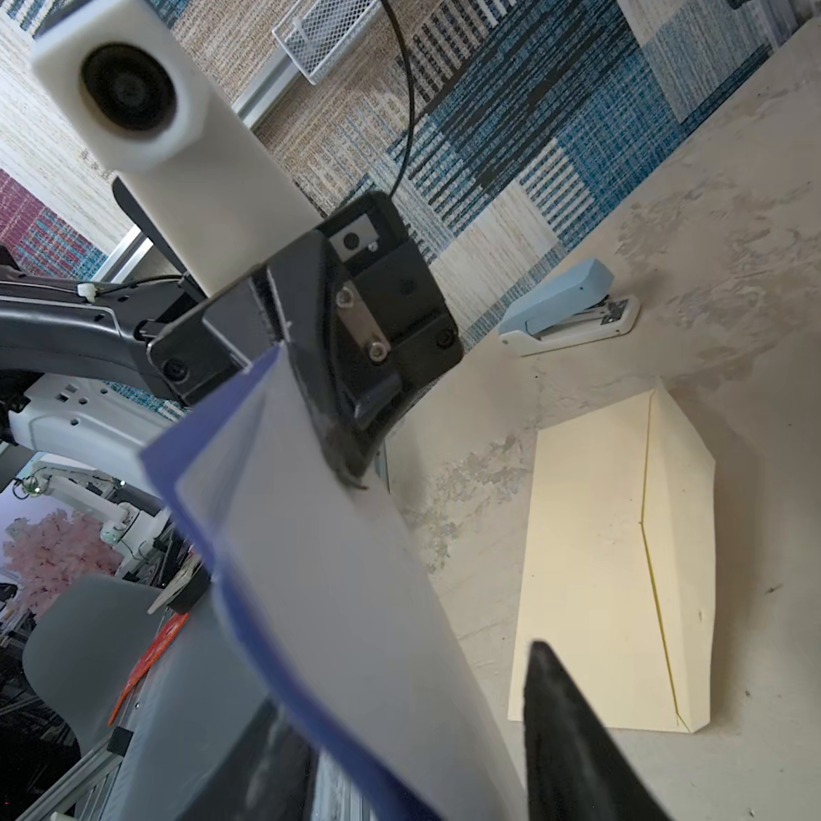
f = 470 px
If this scene were split into depth-ordered layers for compositing, would the layer for the light blue stapler sit below the layer for the gaping tan envelope?
a: no b: yes
=> b
During a left-to-right gripper sweep in the camera's view, is the gaping tan envelope reached after or before the gripper's present spot?
a: before b: after
=> b
Would cropping away the left half of the photo leave the gaping tan envelope in it?
a: yes b: no
=> a
